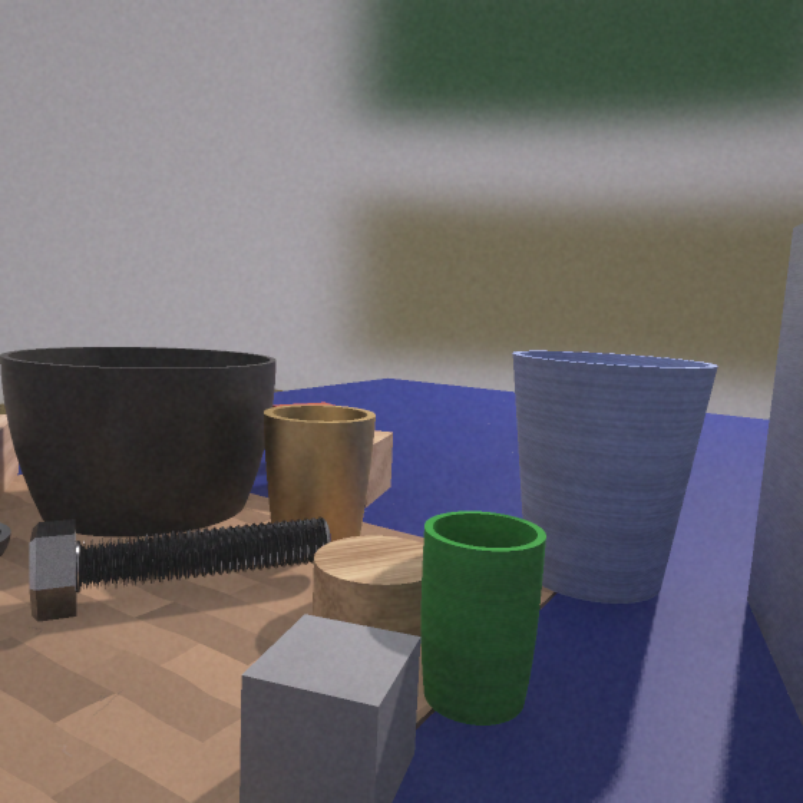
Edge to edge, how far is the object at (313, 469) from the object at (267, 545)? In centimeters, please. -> 1.9 centimetres
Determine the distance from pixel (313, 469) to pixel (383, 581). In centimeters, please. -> 9.2 centimetres
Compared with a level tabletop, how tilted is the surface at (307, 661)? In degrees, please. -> 0 deg
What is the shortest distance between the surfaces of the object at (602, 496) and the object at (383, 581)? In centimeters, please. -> 4.9 centimetres
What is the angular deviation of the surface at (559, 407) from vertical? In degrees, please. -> 7 deg
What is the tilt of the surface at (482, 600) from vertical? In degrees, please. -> 1 deg
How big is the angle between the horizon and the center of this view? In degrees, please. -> 8 deg
